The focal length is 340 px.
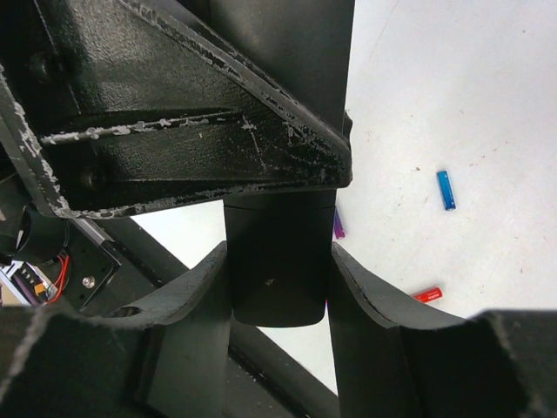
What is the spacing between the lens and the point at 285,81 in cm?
10.1

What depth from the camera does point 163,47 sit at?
0.08 metres

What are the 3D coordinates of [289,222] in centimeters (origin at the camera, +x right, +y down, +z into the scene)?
(0.3, 0.4, 12.2)

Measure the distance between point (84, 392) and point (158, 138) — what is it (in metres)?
0.07

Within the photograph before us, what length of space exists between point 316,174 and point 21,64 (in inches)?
3.12

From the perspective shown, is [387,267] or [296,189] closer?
[296,189]

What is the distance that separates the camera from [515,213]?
1.152ft

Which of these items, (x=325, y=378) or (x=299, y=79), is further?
(x=325, y=378)

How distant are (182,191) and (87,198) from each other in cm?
2.8

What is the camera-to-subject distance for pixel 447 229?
0.36 metres

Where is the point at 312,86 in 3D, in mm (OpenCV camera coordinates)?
(9, -37, 101)

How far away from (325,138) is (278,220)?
0.04 meters

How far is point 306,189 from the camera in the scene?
4.17 inches

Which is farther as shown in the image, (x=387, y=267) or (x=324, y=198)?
(x=387, y=267)

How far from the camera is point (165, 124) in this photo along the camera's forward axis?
0.09 m

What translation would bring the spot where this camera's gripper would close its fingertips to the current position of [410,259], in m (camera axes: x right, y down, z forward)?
(0.137, 0.035, 0.210)

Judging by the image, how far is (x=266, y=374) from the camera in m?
0.36

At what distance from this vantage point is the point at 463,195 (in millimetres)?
366

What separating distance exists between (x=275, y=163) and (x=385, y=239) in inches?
11.62

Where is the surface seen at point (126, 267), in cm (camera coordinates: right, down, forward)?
(-19.0, 6.9, 41.4)

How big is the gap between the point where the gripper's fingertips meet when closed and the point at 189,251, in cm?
28.5

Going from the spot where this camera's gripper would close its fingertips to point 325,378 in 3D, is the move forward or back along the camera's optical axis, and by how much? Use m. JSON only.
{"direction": "forward", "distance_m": 0.196}

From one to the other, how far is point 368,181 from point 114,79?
334mm

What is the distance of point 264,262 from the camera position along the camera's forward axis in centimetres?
12.9

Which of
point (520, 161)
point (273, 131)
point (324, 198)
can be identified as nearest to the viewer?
point (273, 131)

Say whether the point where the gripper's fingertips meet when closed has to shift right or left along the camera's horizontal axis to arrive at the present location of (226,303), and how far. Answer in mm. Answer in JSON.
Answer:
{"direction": "left", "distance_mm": 19}

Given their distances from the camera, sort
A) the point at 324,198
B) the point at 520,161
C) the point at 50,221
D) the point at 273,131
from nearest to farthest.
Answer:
the point at 273,131 < the point at 324,198 < the point at 520,161 < the point at 50,221
